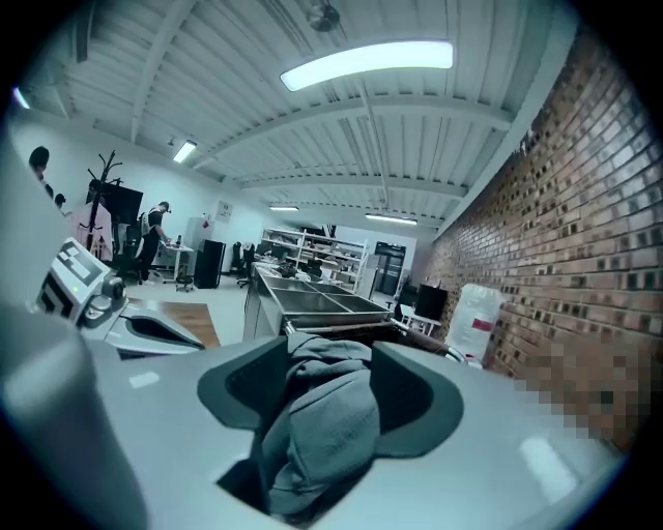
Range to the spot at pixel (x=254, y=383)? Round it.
Seen from the camera, the spot at pixel (x=254, y=383) lies at a depth of 6 centimetres.
